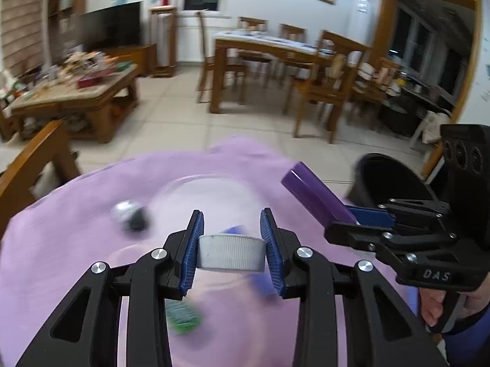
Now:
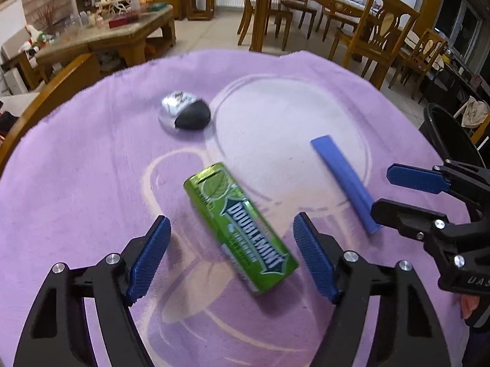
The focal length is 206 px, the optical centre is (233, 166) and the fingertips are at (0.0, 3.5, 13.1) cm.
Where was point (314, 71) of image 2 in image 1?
[238, 163]
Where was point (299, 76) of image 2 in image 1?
[223, 172]
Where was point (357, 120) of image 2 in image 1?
[267, 204]
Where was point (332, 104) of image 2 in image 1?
[246, 195]
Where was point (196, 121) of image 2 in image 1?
[141, 224]
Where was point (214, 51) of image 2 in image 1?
[156, 155]
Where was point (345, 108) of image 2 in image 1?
[257, 196]
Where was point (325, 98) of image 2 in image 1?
[240, 191]
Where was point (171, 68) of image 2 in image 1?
[122, 174]
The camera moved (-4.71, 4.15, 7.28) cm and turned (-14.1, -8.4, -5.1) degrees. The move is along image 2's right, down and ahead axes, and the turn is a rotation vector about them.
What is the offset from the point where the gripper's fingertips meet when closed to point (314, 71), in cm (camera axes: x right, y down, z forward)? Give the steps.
Match in image 1: (238, 163)
Lens distortion: too large to triangulate
Depth by eye ≈ 22.3 cm
Right of the camera ≈ 10.2 cm
Down from the camera ≈ -11.7 cm
From the fingertips = (right, down, depth) - fingertips = (10.2, -11.7, 22.3) - (0.0, 3.5, 13.1) = (10.2, -15.2, 9.2) cm
Between the fingers? no
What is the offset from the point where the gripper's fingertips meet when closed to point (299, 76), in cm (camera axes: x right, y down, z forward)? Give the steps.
Match in image 1: (223, 172)
Lens distortion: too large to triangulate
Depth by eye ≈ 21.5 cm
Right of the camera ≈ 7.8 cm
Down from the camera ≈ -10.4 cm
From the fingertips = (right, down, depth) - fingertips = (7.8, -10.4, 21.5) - (0.0, 3.5, 13.1) = (7.8, -13.9, 8.4) cm
Between the fingers? no
